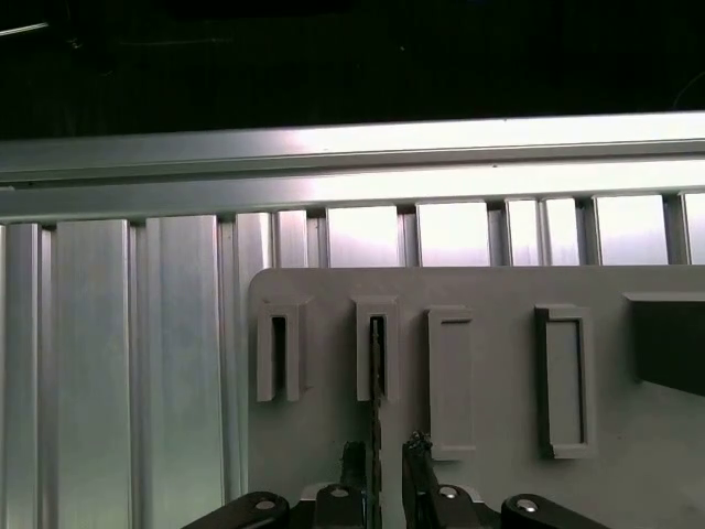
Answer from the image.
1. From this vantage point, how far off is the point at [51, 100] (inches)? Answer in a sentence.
The z-distance from the camera to the point at [51, 100] is 36.6 inches.
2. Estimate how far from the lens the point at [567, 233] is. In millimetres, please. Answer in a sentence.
The distance from the camera to the point at [567, 233] is 191 millimetres.
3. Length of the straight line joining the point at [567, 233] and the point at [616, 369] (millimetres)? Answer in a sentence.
The point at [616, 369] lies at a distance from the point at [567, 233] of about 61 millimetres.
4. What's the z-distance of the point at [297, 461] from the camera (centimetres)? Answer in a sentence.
The point at [297, 461] sits 17.9 centimetres from the camera.
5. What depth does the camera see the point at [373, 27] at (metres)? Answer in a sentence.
The camera sees the point at [373, 27] at a depth of 0.939 metres.
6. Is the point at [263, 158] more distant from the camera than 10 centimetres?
Yes
